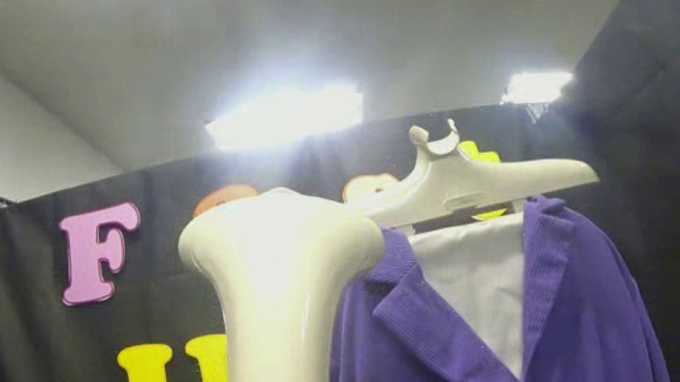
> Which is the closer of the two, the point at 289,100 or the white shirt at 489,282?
The white shirt at 489,282
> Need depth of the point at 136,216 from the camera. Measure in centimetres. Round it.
Roughly 120 centimetres
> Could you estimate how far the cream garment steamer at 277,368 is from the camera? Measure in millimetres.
Roughly 115 millimetres
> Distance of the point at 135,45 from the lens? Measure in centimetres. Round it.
Roughly 211 centimetres
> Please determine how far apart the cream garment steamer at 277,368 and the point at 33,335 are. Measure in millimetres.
Roughly 1251 millimetres
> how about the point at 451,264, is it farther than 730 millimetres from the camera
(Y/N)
N
